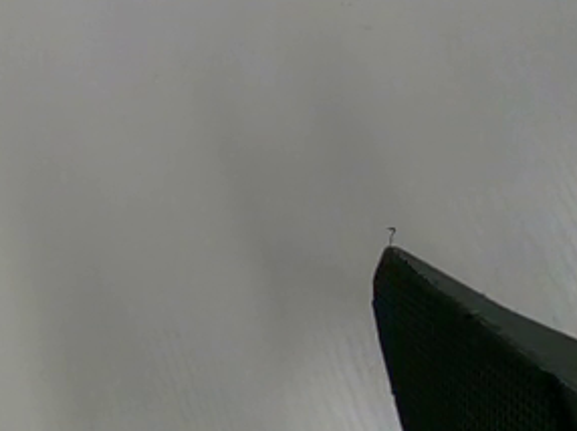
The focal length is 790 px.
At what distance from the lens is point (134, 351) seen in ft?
1.07

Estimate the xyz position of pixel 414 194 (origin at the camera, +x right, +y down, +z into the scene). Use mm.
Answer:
(45, -8, 305)

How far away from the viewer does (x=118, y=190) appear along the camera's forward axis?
1.087ft

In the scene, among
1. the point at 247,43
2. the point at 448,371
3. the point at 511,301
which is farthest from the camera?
the point at 247,43

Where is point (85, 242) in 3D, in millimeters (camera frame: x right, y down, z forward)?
(-87, 12, 333)

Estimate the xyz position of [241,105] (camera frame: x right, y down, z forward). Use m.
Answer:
(-0.020, -0.045, 0.322)

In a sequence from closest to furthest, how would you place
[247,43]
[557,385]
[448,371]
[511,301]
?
[557,385]
[448,371]
[511,301]
[247,43]

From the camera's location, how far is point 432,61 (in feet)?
1.00

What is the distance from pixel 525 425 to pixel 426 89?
0.744ft

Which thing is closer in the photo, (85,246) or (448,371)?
(448,371)

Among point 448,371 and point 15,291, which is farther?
point 15,291

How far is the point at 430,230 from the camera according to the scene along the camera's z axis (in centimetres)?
30.3

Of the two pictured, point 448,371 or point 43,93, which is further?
point 43,93

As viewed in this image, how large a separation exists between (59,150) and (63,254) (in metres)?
0.05

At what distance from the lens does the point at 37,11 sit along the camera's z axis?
0.34 meters

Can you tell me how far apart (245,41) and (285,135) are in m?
0.04

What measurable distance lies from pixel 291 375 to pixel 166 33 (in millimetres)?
150

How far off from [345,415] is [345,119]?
0.11 m

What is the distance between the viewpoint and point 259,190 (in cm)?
31.8

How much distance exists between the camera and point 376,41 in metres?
0.31

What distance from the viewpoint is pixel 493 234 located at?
11.75 inches

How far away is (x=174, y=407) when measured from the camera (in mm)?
321

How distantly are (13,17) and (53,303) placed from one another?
0.439ft
